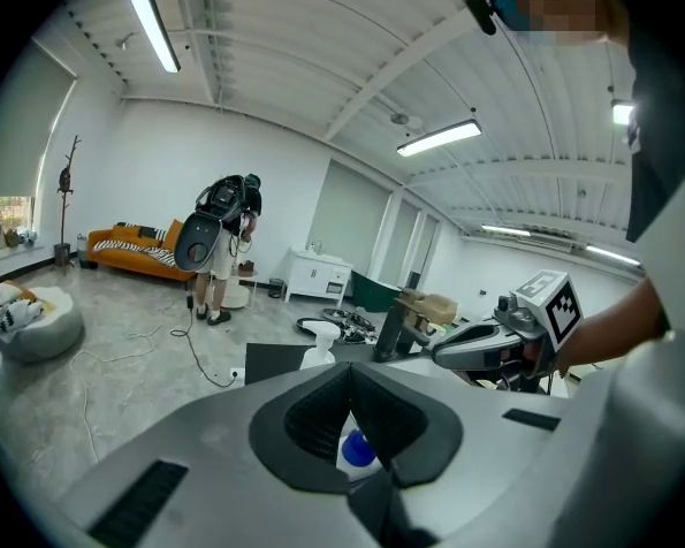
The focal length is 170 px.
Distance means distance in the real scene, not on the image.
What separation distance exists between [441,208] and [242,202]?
4408mm

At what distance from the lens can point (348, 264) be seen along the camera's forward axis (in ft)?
9.919

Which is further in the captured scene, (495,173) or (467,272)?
(467,272)

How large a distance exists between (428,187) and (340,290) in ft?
9.695

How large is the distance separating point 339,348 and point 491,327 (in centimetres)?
40.5

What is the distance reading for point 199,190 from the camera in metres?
2.064

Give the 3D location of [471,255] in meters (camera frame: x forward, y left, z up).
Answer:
(4.636, -3.965, 0.606)

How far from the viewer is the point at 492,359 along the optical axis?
0.143 metres

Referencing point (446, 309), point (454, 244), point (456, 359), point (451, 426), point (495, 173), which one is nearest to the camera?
point (451, 426)

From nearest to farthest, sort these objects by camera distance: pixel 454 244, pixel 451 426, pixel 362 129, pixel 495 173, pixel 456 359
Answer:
pixel 451 426, pixel 456 359, pixel 495 173, pixel 362 129, pixel 454 244

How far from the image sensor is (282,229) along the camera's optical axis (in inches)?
109.73

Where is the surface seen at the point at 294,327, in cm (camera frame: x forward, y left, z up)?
(195.6, 56.7, -62.6)

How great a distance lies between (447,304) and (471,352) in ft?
11.453

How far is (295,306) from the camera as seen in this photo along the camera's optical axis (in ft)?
8.331

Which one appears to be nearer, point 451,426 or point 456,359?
point 451,426

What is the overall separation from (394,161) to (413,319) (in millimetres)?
3081

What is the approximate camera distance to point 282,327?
6.158 feet

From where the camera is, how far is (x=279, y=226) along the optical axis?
2.746 metres

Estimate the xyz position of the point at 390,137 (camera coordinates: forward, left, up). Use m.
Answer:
(2.238, -0.729, 2.101)

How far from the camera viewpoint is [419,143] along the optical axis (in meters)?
1.724

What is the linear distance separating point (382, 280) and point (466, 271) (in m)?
2.949

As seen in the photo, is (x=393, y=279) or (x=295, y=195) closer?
(x=295, y=195)

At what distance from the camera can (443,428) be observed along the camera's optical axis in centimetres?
4.2
